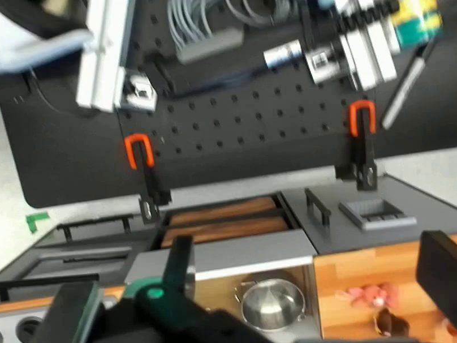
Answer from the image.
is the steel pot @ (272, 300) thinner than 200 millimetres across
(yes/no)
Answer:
yes
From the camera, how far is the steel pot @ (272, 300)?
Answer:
79.2 centimetres
